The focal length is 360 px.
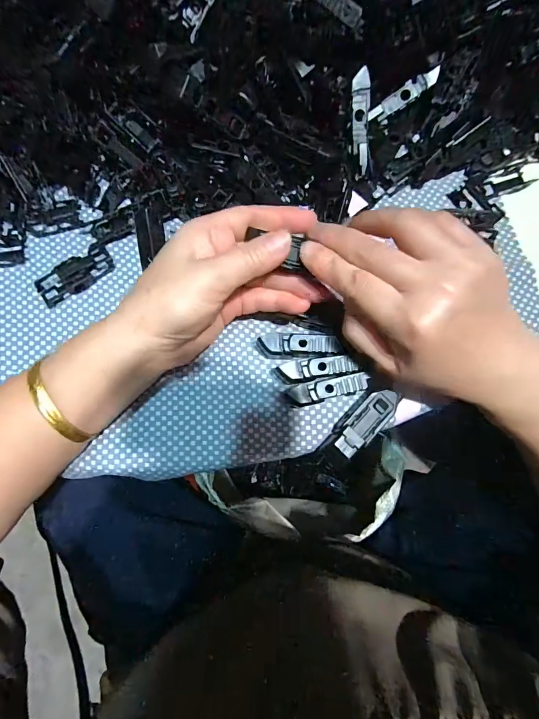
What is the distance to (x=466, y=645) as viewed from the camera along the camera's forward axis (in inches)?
9.49

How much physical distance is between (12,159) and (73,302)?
0.105 meters

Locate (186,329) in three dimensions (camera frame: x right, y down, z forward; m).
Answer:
(-0.045, -0.016, 0.196)

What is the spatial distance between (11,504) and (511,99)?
0.446 m

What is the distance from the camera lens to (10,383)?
0.685 ft

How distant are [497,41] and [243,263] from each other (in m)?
0.269

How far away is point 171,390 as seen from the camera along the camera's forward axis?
0.251m

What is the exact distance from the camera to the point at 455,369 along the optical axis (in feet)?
0.620

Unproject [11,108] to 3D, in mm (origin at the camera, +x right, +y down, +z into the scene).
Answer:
(-175, -171, 245)

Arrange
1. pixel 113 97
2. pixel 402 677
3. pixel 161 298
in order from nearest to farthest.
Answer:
pixel 161 298, pixel 402 677, pixel 113 97

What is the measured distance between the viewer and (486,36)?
0.862 feet

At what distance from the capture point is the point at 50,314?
260mm

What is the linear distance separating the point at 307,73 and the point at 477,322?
0.206 m

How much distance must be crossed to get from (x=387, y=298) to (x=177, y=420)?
157mm

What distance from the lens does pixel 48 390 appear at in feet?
0.641

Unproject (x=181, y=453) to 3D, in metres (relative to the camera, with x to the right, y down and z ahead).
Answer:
(-0.059, 0.063, 0.242)

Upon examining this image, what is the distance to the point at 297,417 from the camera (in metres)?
0.248

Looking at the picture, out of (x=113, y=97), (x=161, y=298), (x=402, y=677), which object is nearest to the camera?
(x=161, y=298)

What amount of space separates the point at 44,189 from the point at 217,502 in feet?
1.255

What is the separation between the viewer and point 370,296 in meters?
0.184

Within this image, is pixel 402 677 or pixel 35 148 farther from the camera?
pixel 35 148

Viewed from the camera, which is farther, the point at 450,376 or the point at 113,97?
the point at 113,97

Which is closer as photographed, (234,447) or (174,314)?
(174,314)
